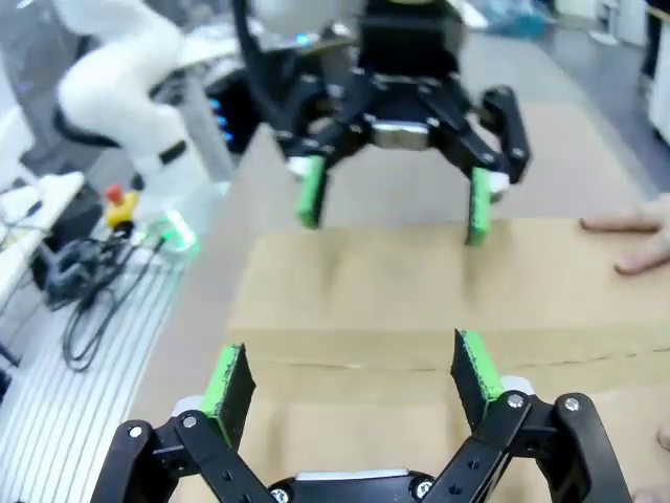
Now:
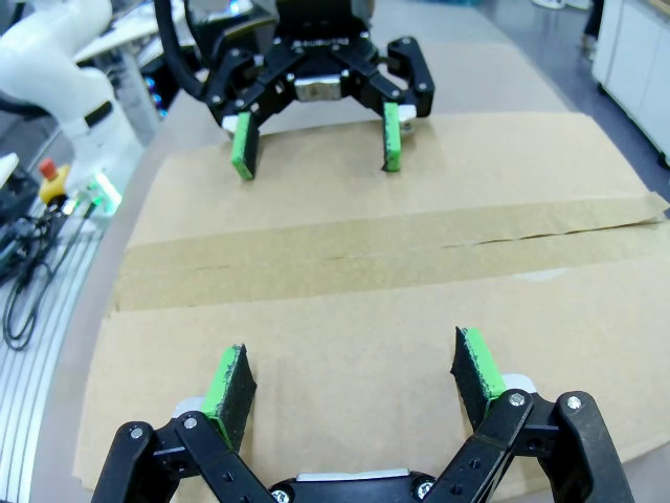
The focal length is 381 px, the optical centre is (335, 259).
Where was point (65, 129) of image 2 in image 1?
[137, 163]
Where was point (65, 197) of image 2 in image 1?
[132, 225]
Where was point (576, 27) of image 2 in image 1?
[631, 65]
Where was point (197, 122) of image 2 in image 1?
[274, 172]
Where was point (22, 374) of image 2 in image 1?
[81, 396]
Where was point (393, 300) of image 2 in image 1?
hidden
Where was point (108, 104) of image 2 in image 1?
[182, 143]
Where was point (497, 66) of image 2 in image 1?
[567, 130]
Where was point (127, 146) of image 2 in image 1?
[200, 184]
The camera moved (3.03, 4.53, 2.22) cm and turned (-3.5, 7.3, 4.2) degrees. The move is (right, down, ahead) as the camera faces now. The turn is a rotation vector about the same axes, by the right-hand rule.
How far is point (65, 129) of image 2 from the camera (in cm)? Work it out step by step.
Same point in image 1: (137, 163)
Lens distortion: too large to triangulate
Depth ≈ 47.6 cm
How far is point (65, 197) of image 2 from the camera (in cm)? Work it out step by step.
Same point in image 1: (132, 225)
Lens distortion: too large to triangulate
Depth ≈ 63.5 cm
